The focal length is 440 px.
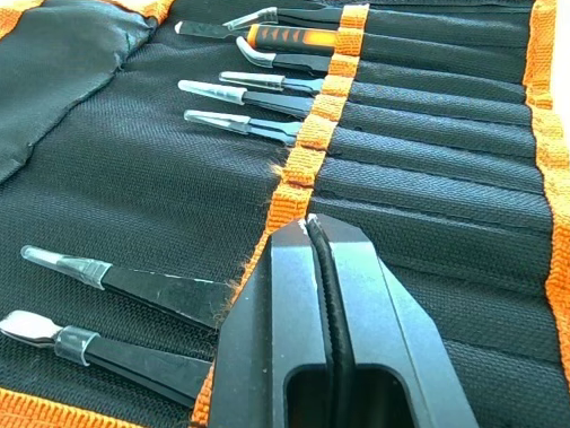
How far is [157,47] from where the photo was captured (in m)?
0.19

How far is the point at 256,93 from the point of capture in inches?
6.43

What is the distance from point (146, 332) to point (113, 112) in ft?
0.34

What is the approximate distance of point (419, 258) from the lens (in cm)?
12.6

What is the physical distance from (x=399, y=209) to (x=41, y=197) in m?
0.12

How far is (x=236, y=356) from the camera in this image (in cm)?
6.2

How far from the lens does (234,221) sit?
138mm

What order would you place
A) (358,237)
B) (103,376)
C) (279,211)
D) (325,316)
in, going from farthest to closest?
1. (279,211)
2. (103,376)
3. (358,237)
4. (325,316)

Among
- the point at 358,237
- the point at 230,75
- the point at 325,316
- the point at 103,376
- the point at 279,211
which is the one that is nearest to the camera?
the point at 325,316

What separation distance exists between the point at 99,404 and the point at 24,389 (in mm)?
20

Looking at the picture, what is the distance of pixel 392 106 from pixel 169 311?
119mm

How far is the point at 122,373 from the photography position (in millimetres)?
103

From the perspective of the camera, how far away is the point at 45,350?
0.11 meters

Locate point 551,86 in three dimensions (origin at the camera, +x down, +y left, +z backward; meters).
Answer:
(-0.046, -0.096, -0.161)

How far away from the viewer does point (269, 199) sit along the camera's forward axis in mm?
141

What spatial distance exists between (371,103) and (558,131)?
67mm

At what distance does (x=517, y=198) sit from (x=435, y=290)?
0.03 metres

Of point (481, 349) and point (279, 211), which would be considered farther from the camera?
point (279, 211)

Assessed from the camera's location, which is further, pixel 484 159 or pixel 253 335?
pixel 484 159

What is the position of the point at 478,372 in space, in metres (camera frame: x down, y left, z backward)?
(0.037, -0.045, -0.105)

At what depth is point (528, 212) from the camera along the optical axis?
113 mm

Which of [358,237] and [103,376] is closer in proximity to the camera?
[358,237]

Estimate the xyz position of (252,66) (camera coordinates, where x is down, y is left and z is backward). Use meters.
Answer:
(-0.059, 0.013, -0.175)
